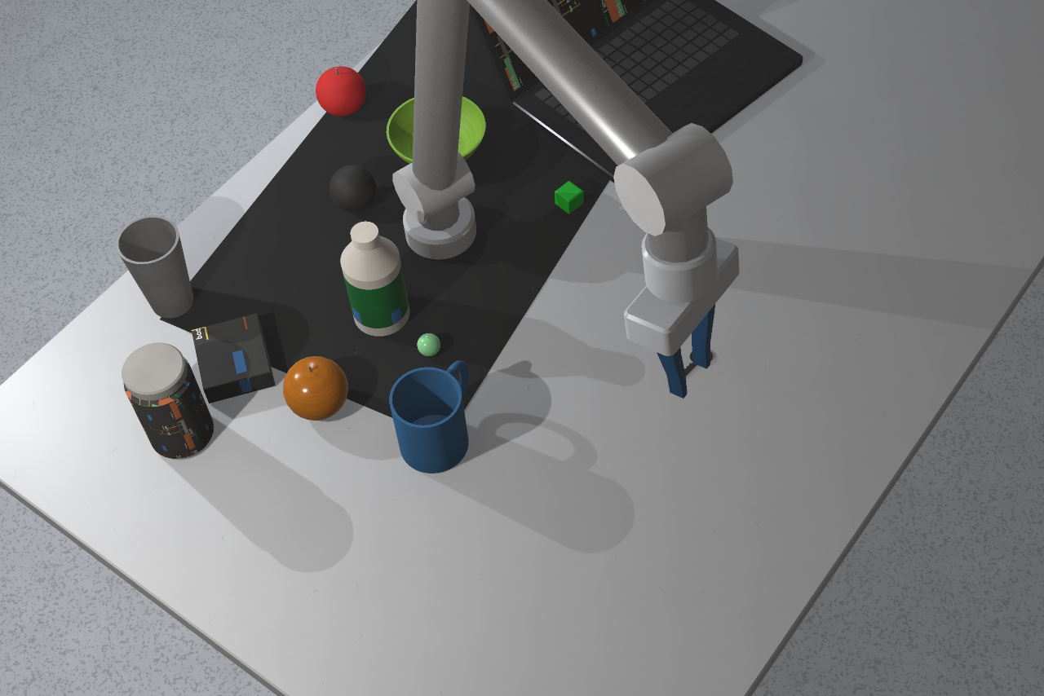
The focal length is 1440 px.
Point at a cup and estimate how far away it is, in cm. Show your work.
Position in the image: (159, 274)
Opposite edges: (135, 219), (188, 308)
Size in pixels = √((188 - 135)² + (308 - 219)²) = 104 px
Physical size ≈ 12.0 cm
Distance from the camera = focal length × physical size / size in pixels = 1440 × 12.0 / 104 = 166.2 cm
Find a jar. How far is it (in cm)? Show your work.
Position in the image: (167, 400)
Opposite edges: (137, 415), (198, 385)
Size in pixels = √((198 - 137)² + (415 - 385)²) = 68 px
Physical size ≈ 6.8 cm
Distance from the camera = focal length × physical size / size in pixels = 1440 × 6.8 / 68 = 144.0 cm
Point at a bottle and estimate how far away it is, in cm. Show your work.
Position in the image: (374, 281)
Opposite edges: (346, 284), (402, 272)
Size in pixels = √((402 - 346)² + (284 - 272)²) = 57 px
Physical size ≈ 6.2 cm
Distance from the camera = focal length × physical size / size in pixels = 1440 × 6.2 / 57 = 156.6 cm
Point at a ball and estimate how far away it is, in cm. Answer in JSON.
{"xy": [428, 345], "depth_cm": 159.4}
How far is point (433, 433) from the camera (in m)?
1.462
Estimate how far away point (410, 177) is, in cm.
160.7
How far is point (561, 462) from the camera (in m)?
1.527
